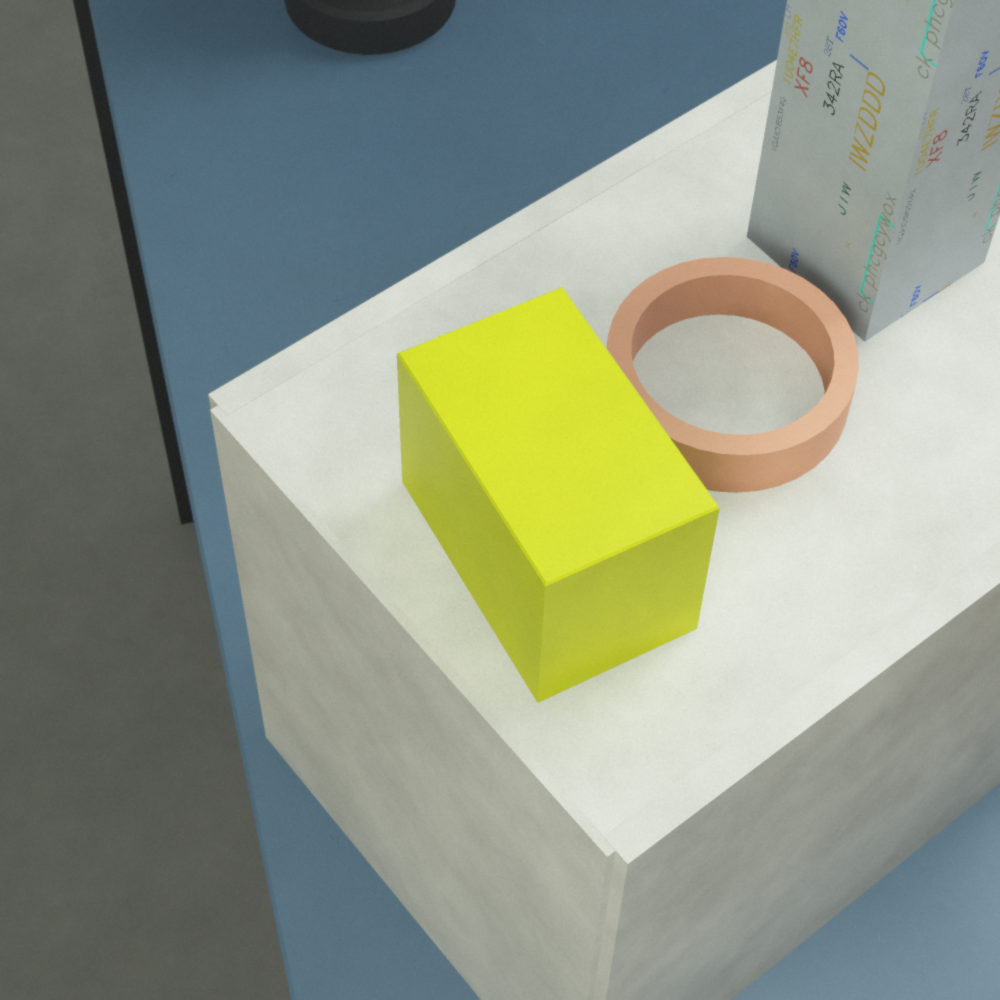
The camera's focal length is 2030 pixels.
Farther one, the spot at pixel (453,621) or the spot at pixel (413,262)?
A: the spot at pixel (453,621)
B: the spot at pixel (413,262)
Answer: B
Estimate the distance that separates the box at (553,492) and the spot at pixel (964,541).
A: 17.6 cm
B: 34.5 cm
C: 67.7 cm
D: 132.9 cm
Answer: A
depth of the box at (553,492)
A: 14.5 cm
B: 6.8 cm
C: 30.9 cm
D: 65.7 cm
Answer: D
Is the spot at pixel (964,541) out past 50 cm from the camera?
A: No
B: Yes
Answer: B
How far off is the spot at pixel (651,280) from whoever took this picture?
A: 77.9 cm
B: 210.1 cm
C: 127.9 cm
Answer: A
